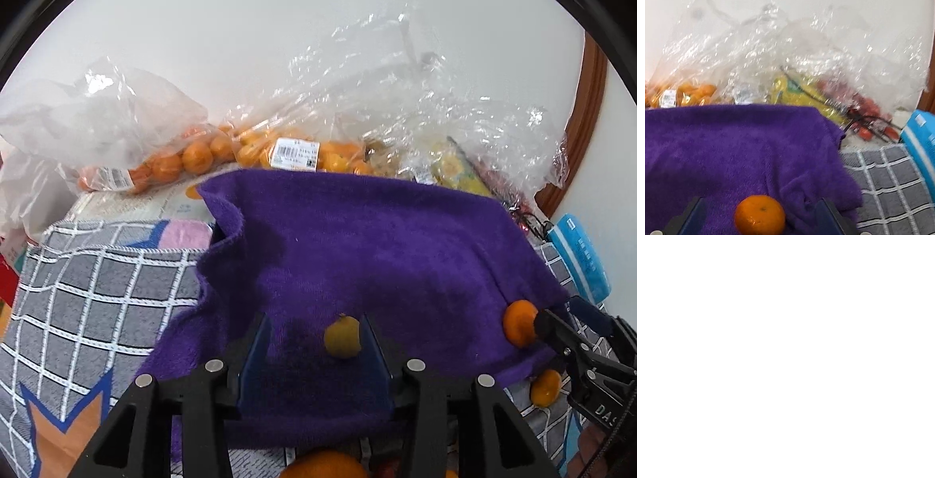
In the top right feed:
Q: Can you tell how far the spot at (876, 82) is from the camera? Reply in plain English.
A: I'd estimate 13 in.
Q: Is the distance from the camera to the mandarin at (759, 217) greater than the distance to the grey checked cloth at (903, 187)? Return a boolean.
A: false
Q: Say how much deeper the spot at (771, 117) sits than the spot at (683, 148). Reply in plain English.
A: Approximately 2 in.
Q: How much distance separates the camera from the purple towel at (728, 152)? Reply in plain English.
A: Depth: 9 in.
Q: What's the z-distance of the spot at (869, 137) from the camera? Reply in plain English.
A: Maybe 11 in.
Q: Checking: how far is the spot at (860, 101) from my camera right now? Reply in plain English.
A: 11 in, roughly.
